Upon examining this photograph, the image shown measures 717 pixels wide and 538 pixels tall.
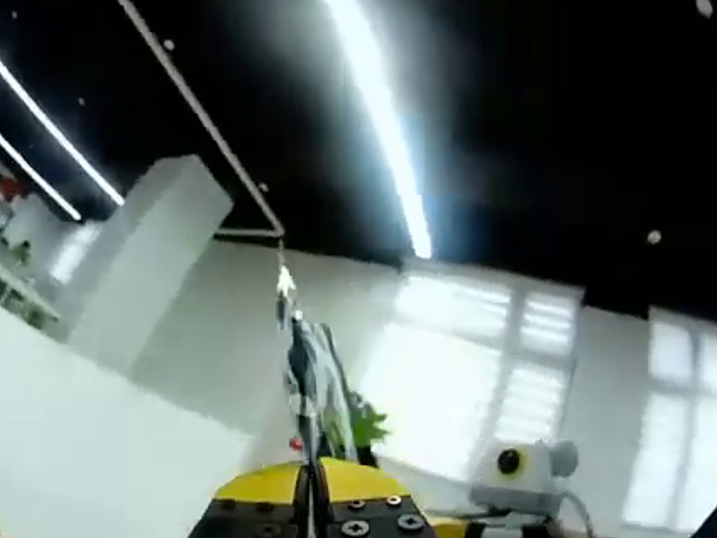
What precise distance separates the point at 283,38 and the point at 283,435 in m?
2.24

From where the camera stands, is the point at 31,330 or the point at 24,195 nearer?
the point at 31,330

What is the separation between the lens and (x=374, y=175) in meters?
2.59

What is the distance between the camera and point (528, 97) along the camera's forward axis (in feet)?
5.53

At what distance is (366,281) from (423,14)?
2266 mm

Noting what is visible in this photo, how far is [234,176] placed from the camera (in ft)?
9.97

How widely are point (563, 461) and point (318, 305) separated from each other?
2.99 m

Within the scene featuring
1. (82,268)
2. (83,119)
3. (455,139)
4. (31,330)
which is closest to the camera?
(31,330)

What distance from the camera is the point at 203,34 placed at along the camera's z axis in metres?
1.88

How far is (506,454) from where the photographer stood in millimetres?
256

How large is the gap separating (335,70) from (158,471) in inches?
86.60

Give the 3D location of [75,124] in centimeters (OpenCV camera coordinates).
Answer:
(-313.3, -177.5, 290.3)

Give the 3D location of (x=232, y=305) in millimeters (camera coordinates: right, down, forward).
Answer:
(-1247, 356, 3392)

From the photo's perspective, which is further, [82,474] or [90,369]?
[90,369]

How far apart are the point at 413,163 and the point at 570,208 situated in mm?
1155

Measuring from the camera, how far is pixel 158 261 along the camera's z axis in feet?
8.56

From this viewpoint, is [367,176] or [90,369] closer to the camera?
[90,369]

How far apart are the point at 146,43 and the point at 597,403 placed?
4243mm

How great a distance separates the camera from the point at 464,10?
4.637ft

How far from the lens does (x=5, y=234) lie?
3.38m

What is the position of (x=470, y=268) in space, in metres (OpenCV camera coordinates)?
(0.991, -0.018, 3.047)

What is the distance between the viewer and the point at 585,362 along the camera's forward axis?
2235 mm

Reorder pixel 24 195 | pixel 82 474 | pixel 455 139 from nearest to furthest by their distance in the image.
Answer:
1. pixel 82 474
2. pixel 455 139
3. pixel 24 195
